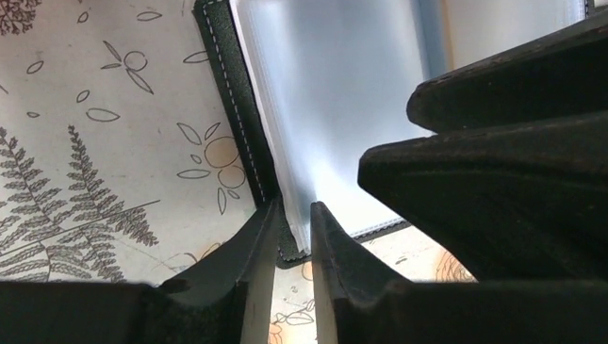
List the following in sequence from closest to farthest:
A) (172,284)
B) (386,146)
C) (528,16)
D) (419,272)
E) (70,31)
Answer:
(172,284) → (386,146) → (70,31) → (528,16) → (419,272)

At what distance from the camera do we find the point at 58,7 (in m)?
0.12

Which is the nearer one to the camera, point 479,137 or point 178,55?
point 479,137

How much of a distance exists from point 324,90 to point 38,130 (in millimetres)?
96

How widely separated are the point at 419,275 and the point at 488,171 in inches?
4.82

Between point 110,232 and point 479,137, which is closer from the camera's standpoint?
point 479,137

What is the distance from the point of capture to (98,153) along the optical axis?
0.13 meters

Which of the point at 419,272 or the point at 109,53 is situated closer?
the point at 109,53

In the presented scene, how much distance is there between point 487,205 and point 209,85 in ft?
0.32

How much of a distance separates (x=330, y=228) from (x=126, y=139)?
0.247ft

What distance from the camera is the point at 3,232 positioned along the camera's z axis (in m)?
0.13

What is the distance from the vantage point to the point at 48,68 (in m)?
0.12

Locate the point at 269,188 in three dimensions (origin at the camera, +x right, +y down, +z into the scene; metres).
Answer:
(-0.013, 0.006, 0.150)

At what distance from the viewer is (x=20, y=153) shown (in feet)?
0.42

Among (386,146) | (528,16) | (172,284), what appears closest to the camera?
(172,284)

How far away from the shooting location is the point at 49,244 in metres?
0.14

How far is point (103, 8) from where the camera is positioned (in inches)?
4.87

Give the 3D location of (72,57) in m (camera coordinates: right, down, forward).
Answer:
(-0.073, -0.036, 0.125)

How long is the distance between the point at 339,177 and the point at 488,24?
0.260ft

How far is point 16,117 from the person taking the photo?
125mm

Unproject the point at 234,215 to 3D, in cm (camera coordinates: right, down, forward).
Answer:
(-2.6, 1.6, 15.2)

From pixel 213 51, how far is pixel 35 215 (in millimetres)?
81

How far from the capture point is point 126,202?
0.14 metres
